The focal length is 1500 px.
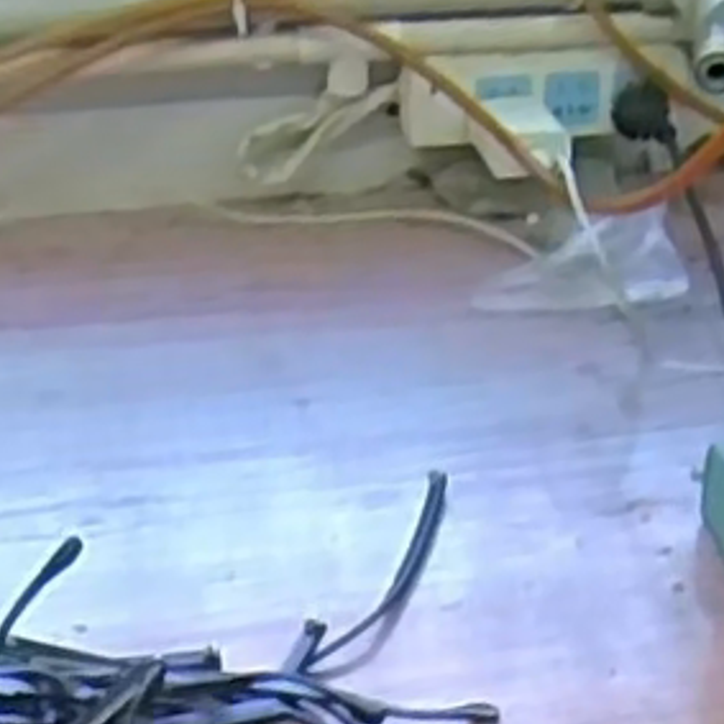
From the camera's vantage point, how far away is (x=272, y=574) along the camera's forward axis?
61.0 centimetres

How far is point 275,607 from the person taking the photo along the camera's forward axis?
0.594 m

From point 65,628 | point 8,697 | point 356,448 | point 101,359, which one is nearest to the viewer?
point 8,697

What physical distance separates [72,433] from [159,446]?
4.3 centimetres

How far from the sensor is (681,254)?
799 mm

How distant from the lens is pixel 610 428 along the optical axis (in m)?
0.696

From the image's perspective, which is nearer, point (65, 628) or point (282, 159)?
point (65, 628)

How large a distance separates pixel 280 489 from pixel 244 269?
0.225 meters

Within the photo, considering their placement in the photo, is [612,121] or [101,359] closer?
[101,359]

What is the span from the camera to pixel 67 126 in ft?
2.812

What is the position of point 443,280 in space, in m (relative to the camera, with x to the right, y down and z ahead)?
(0.046, -0.046, 0.837)

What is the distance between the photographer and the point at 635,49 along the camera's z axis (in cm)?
88.1

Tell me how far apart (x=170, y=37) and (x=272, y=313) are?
0.556ft

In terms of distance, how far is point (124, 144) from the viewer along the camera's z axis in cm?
87.2

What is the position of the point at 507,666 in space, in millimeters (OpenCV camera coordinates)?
(55, 115, 559)

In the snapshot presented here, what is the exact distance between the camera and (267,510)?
0.646 meters

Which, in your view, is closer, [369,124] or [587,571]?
[587,571]

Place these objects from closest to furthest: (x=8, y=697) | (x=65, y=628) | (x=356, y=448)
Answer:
(x=8, y=697)
(x=65, y=628)
(x=356, y=448)

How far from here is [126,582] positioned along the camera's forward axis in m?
0.603

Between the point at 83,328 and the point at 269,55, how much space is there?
19.5 centimetres

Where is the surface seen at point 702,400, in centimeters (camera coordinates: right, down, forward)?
(16.5, 1.9, 71.7)

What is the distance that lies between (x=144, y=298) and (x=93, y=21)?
15.5 cm

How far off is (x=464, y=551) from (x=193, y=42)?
372mm
